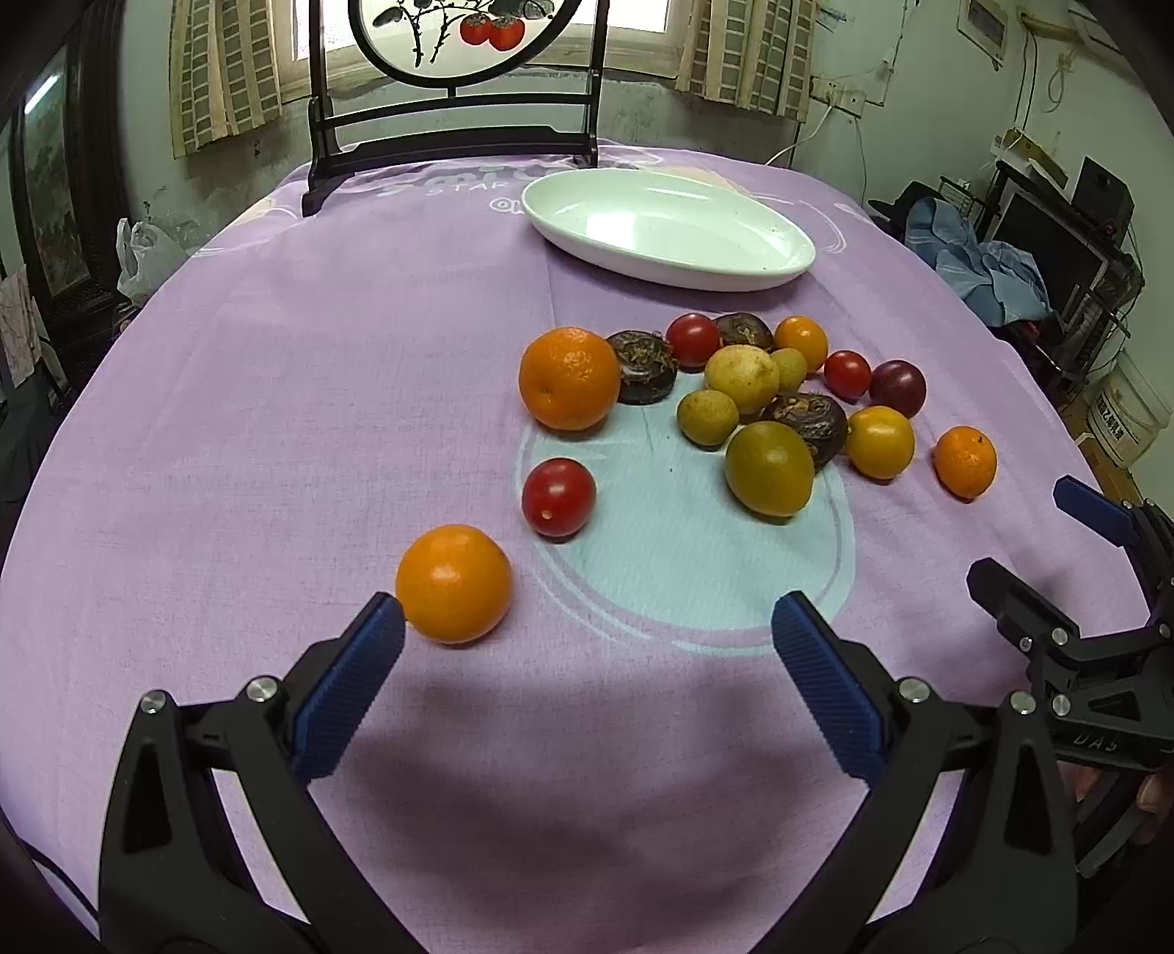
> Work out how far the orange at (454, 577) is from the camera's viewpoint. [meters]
about 0.125 meters
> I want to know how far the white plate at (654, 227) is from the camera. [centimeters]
about 36.3 centimeters
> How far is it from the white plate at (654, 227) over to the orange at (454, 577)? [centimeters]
about 35.7 centimeters
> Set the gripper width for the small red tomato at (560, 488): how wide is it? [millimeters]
about 26 millimeters
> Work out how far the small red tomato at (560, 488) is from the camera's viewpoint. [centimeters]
about 15.9 centimeters
